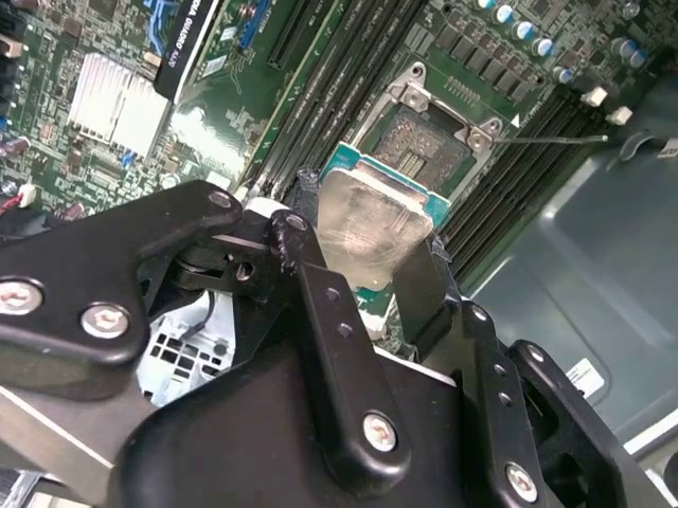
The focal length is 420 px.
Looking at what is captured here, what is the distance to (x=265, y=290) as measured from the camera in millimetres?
110

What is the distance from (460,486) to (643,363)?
15.1 centimetres

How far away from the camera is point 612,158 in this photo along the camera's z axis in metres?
0.243

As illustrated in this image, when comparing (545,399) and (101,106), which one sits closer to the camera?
(545,399)

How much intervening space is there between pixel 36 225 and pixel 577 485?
30.6 cm

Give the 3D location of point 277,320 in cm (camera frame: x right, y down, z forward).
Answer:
(-1.3, 1.5, 9.3)

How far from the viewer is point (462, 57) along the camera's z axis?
22.1 centimetres

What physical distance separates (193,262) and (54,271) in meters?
0.038

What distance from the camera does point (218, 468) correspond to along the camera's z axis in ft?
0.174

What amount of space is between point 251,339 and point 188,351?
0.814 feet

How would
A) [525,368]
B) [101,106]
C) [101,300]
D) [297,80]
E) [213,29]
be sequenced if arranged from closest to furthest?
[101,300]
[525,368]
[213,29]
[297,80]
[101,106]

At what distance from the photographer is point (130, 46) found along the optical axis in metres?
0.217

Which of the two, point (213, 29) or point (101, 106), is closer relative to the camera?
point (213, 29)

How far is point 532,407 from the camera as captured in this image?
0.339ft

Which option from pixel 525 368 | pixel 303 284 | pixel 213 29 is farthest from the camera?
pixel 213 29

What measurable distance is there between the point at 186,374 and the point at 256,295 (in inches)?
9.04

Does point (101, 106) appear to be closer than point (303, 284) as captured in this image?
No

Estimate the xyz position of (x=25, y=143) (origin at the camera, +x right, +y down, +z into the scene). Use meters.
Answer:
(-0.180, -0.063, 0.240)

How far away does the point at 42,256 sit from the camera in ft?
0.211

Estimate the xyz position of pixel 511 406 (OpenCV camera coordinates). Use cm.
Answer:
(3.5, 3.1, 8.4)

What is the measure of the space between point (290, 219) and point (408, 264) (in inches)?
2.23

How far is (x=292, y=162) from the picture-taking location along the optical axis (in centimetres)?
24.8

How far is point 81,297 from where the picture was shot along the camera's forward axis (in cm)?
6.1
